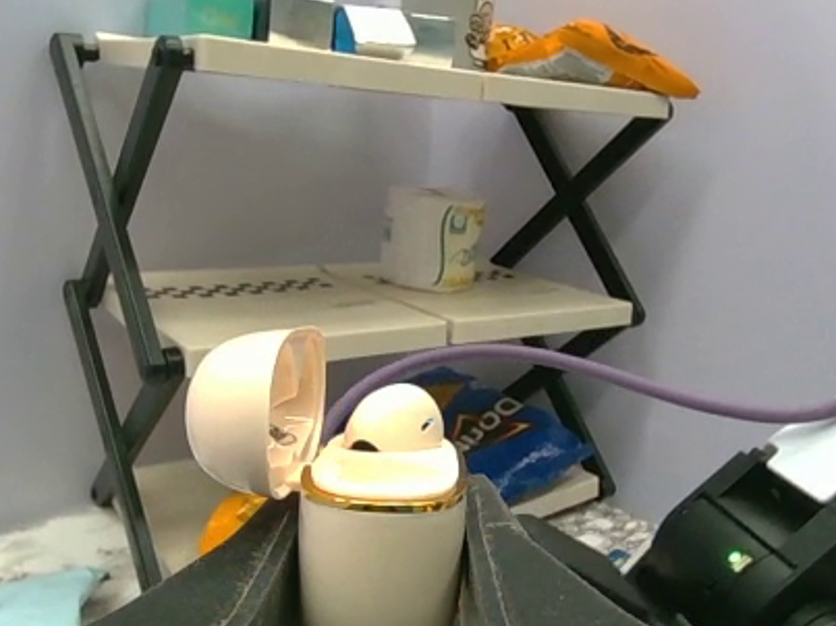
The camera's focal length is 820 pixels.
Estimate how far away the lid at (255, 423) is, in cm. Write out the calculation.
Actual size: about 2.3 cm
Edges: (255, 334), (255, 492)
Size in pixels = 492 - 334 = 158 px
Distance from the camera = focal length * actual size / size in pixels = 820 * 2.3 / 158 = 11.9 cm
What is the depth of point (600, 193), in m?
0.916
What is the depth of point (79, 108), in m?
0.634
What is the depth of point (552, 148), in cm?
89.8
